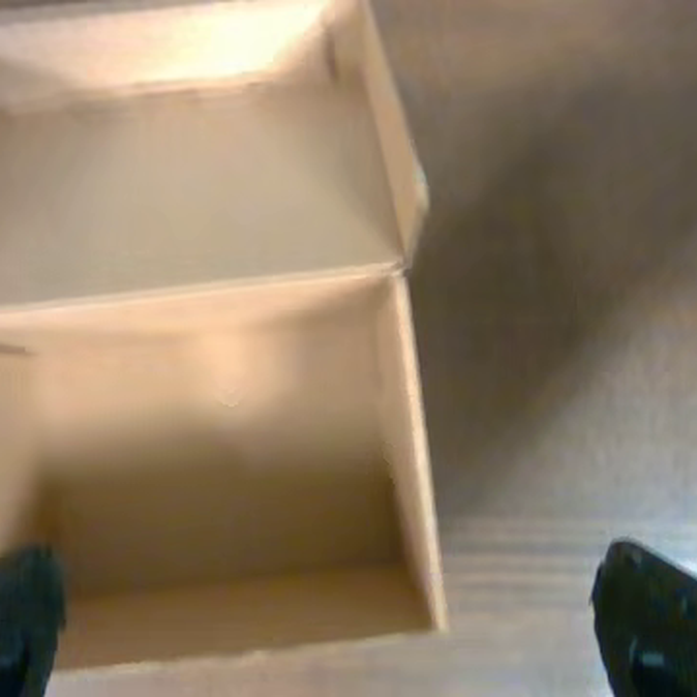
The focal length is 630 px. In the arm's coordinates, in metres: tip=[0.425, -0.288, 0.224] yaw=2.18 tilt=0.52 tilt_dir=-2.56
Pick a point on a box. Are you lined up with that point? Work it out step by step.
Box: at (130, 212)
Spot straight below the gripper: (329, 444)
Error right in the picture: about -0.081 m
Error up in the picture: about 0.098 m
Picture right, in the arm's axes = (cos(yaw), sin(yaw)) = (cos(2.18), sin(2.18)) = (-0.572, 0.820)
Picture up, in the arm's axes = (-sin(yaw), cos(yaw)) = (-0.820, -0.572)
Move = error right * picture right + error up * picture up = -0.081 * (-0.572, 0.820) + 0.098 * (-0.820, -0.572) = (-0.034, -0.122) m
Target = tip + move = (0.425, -0.288) + (-0.034, -0.122) = (0.391, -0.410) m
Length of the move = sqrt((-0.034)^2 + (-0.122)^2) = 0.127 m
Lined up (within 0.02 m)? 0.127 >= 0.02, so no
